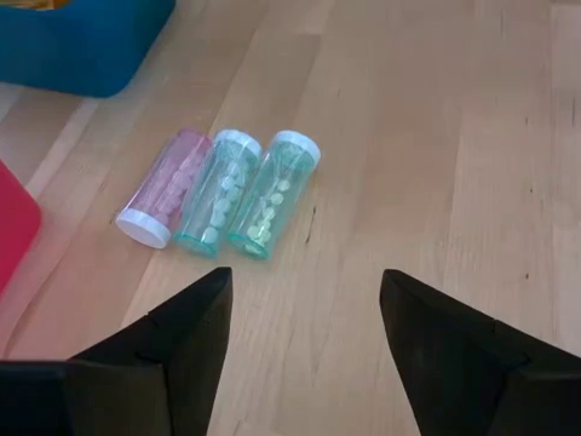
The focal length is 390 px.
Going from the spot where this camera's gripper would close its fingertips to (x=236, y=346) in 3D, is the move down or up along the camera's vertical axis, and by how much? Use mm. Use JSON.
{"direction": "down", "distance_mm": 39}

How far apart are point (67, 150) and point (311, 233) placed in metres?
0.16

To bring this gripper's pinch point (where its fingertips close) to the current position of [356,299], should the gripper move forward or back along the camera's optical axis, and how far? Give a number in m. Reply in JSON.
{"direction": "forward", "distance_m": 0.076}

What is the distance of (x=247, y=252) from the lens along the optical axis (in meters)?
0.20

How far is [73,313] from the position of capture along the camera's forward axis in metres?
0.19

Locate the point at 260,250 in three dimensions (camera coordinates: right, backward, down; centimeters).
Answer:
(-1.5, -18.8, 1.5)

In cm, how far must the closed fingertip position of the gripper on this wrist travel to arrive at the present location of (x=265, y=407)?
8.4

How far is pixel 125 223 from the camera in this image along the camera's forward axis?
188 millimetres

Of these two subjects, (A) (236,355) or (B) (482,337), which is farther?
(A) (236,355)

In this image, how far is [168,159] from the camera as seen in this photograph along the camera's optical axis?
203 millimetres

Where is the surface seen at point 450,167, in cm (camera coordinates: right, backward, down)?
(8.7, -21.8, -2.7)

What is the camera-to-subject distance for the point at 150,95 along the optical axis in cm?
25.6

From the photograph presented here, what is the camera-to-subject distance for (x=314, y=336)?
0.18 metres

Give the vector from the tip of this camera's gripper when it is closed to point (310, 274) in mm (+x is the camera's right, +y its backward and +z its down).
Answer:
(5, -83, 7)

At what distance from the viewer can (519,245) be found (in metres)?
0.20

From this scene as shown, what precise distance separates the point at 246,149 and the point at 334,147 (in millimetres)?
56

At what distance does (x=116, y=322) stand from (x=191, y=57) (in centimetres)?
18.5

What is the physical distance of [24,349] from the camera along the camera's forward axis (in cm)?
18.1

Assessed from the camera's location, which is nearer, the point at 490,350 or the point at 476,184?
the point at 490,350

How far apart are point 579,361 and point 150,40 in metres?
0.29

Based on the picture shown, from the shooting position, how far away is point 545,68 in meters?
0.25

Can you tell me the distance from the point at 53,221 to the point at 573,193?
28.0cm

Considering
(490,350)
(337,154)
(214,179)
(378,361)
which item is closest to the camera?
(490,350)

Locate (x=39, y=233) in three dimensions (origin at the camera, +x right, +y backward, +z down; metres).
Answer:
(-0.140, -0.210, 0.008)

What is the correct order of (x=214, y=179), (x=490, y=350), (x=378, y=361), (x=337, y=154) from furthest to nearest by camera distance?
(x=337, y=154)
(x=214, y=179)
(x=378, y=361)
(x=490, y=350)

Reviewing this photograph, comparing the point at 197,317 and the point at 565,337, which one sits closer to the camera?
the point at 197,317

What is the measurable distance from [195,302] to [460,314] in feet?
0.17
